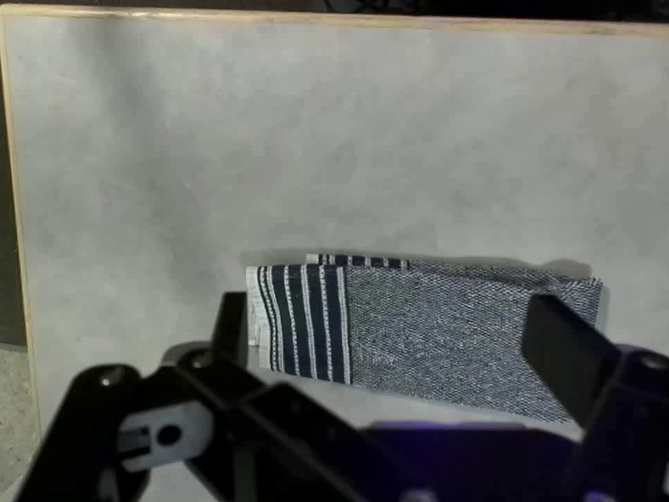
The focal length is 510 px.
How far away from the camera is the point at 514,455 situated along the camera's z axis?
0.300 feet

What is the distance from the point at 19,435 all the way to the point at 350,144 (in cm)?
171.1

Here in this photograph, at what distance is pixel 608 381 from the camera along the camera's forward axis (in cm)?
10.7

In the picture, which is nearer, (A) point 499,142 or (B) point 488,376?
(A) point 499,142

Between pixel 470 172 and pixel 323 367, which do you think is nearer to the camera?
pixel 470 172

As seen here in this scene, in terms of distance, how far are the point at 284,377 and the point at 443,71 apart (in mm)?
381

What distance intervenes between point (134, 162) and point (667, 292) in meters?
0.59

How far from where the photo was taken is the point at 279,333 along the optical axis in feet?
1.91

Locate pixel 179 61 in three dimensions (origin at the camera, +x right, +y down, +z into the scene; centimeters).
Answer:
(-16.6, -20.3, 53.5)

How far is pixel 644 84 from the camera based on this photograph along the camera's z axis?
1.677ft

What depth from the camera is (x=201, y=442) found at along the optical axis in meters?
0.11

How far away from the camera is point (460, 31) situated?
1.671 ft

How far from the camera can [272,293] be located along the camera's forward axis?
0.56 metres

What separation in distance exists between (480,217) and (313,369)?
25.1cm

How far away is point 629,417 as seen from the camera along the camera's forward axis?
0.307 feet

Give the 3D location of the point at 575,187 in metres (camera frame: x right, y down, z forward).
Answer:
(0.243, -0.065, 0.541)

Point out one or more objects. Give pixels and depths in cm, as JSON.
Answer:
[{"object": "folded towel", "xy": [440, 327], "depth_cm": 56.1}]
